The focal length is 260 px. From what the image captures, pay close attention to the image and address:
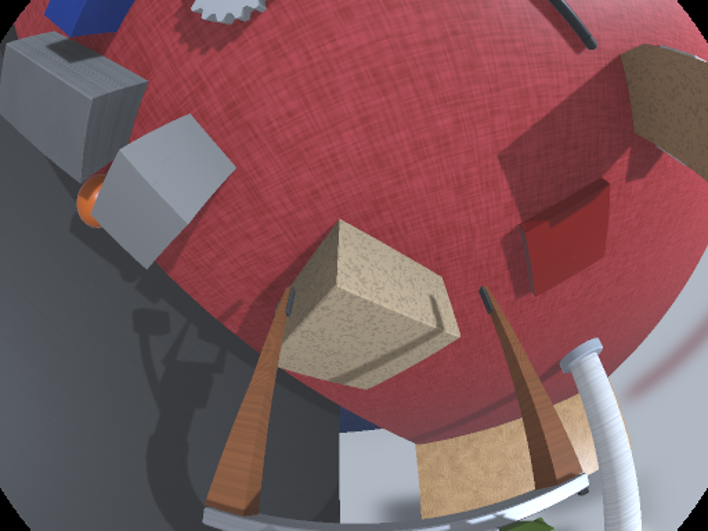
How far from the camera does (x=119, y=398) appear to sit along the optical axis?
28.8cm

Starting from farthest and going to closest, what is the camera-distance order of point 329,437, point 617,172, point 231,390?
point 329,437 > point 231,390 > point 617,172

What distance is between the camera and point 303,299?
0.468 feet

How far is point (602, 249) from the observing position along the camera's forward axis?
0.152 m

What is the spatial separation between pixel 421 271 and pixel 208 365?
591 mm

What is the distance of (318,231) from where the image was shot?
6.06 inches

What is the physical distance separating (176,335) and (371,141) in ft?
1.913

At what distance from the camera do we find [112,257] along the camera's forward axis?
0.363 meters

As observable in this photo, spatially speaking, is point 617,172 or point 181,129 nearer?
point 181,129

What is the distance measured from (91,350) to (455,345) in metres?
0.570

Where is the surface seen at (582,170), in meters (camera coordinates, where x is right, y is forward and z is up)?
(0.153, 0.118, 0.063)

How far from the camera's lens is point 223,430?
1.592 ft

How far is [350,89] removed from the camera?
0.326ft

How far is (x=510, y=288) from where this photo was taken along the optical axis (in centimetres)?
19.4

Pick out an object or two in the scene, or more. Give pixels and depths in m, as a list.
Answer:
- block [159, 187]: 0.074 m
- box [364, 313]: 0.123 m
- tile [566, 237]: 0.144 m
- ball [89, 199]: 0.092 m

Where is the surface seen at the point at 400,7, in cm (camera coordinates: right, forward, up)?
(2.0, 7.1, 11.1)

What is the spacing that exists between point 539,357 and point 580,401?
2.478ft

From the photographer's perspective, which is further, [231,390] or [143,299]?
[231,390]
